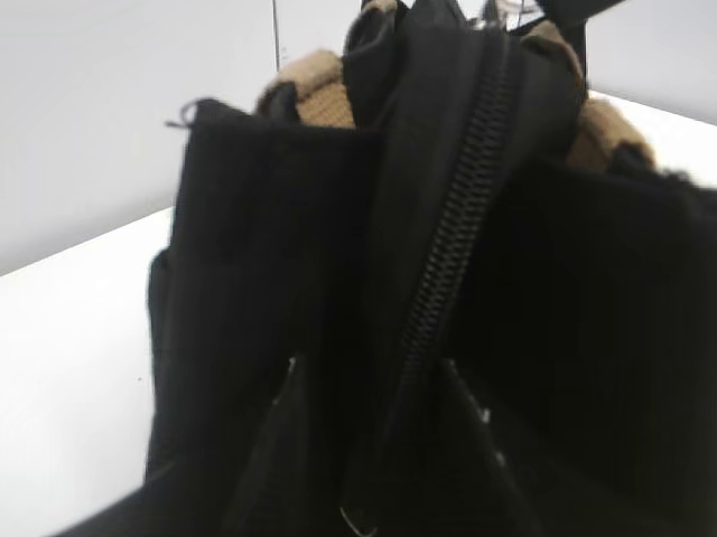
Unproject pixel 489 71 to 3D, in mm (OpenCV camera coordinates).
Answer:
(19, -26, 80)

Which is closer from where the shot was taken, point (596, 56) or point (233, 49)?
point (233, 49)

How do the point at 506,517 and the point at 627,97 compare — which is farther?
the point at 627,97

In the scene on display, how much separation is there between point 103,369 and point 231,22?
0.283 metres

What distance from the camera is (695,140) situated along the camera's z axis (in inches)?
22.26

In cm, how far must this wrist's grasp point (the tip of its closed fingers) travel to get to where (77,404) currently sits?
24.2

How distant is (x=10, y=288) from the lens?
0.375m

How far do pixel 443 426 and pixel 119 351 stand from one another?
282mm

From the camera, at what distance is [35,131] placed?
0.376 meters

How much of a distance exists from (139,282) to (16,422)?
0.384 ft

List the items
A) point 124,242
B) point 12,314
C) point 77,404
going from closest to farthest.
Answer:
point 77,404 < point 12,314 < point 124,242

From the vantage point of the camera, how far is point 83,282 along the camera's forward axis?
14.97 inches

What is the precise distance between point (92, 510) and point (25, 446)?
0.056 m

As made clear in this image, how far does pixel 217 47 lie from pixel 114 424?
0.297 meters

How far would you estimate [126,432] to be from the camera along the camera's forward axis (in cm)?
28.6

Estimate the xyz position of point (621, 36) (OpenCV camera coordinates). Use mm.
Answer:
(308, -251, 653)

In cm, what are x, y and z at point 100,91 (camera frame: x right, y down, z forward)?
(-18.3, -11.3, 39.4)

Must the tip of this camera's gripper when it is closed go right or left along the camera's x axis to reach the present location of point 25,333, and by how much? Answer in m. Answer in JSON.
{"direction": "left", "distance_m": 0.207}

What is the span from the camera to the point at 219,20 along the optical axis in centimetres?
43.4

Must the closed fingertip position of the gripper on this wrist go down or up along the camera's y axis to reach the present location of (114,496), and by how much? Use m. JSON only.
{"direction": "down", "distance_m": 0.079}

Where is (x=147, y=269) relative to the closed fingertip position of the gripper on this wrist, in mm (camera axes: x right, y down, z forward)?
(-153, -22, 274)

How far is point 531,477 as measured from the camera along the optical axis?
0.241ft

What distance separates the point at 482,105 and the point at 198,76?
410 mm

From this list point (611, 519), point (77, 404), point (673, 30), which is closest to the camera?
point (611, 519)

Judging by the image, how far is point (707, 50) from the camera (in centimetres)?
59.5

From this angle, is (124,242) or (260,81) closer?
(124,242)

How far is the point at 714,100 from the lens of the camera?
0.609 meters
